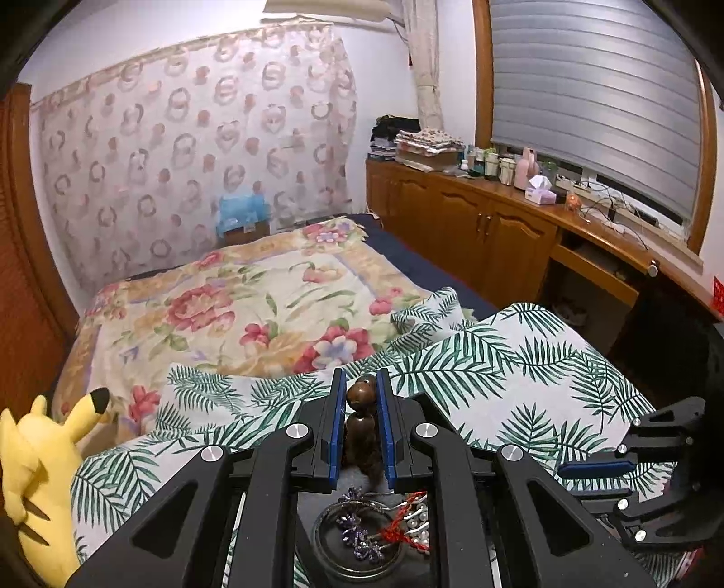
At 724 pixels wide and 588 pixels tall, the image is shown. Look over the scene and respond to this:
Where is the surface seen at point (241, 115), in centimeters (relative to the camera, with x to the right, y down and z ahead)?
(-76.5, -123.2, 134.3)

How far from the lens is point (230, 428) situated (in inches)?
8.90

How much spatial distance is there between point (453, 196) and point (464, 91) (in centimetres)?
86.9

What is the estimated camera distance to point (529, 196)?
3.397ft

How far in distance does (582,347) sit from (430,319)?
0.455 m

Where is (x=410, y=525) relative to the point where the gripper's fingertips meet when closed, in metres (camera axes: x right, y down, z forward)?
(0.034, 0.112, 0.013)

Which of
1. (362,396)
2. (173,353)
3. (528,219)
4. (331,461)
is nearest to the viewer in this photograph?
(331,461)

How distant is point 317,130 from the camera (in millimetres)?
1622

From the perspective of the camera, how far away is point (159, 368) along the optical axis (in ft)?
2.017

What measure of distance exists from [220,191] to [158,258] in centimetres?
63.1

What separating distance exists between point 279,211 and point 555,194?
5.638 ft

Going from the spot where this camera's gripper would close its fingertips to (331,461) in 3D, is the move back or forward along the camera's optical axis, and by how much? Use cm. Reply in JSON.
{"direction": "back", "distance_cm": 5.6}

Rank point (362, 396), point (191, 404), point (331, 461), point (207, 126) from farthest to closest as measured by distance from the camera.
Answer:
1. point (207, 126)
2. point (191, 404)
3. point (362, 396)
4. point (331, 461)

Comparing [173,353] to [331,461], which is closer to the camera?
[331,461]

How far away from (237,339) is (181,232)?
132.1 centimetres

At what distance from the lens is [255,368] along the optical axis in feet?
2.018

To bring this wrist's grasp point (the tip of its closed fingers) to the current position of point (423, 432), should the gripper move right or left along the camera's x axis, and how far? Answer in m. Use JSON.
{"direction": "right", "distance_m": 0.019}

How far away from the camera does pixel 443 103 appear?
5.071ft

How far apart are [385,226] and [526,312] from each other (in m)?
1.812

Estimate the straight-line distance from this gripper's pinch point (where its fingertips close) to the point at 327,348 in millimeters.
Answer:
539

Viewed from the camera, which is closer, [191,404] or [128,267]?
[191,404]

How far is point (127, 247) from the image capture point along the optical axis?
1343mm

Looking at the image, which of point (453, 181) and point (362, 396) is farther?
point (453, 181)

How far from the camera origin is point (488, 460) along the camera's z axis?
0.226ft

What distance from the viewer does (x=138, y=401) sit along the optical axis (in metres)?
0.508

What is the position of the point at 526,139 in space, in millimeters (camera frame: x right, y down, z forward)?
(998, -1014, 1229)

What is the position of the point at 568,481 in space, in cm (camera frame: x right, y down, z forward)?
(19.2, 16.1, 16.5)
